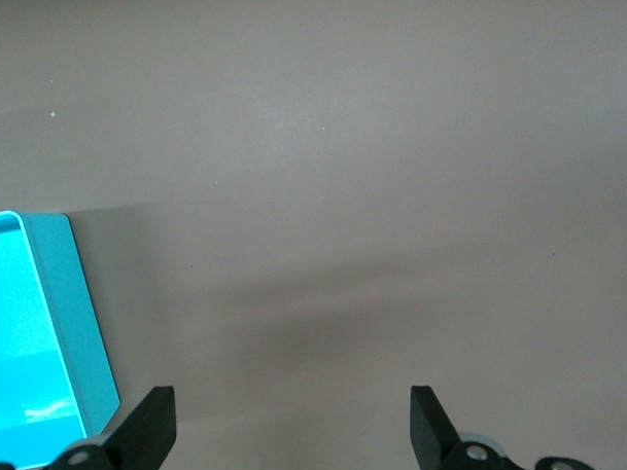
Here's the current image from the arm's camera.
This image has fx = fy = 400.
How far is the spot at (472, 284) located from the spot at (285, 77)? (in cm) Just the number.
39.1
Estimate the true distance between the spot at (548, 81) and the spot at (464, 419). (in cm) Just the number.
50.5
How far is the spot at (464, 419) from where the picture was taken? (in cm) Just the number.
60.4
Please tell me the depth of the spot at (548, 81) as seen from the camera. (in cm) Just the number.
53.5
